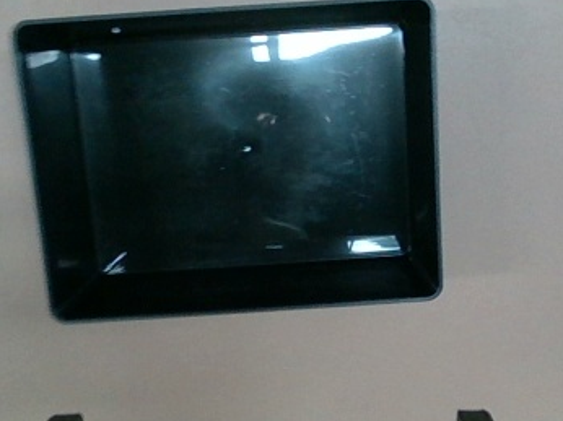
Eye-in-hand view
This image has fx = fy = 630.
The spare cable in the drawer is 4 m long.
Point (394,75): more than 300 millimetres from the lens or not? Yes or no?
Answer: Yes
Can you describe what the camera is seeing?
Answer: A black rectangular tray with rounded corners sits on a plain, pale pinkish-beige surface. Its shiny base shows bright reflections and some faint smudges or scratches. Two small dark shapes poke in at the bottom edge of the photo, probably the tips of the gripper.
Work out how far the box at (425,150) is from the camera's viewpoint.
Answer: Depth: 530 millimetres.
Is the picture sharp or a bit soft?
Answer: It's a bit soft and grainy, without much fine detail.
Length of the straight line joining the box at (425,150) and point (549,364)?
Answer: Roughly 275 millimetres.
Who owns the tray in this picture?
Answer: The photo doesn't show who owns it, so I can't tell.
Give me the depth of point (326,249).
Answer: The camera is 616 millimetres from point (326,249).
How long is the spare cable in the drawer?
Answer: The spare cable in the drawer is 4 m long.
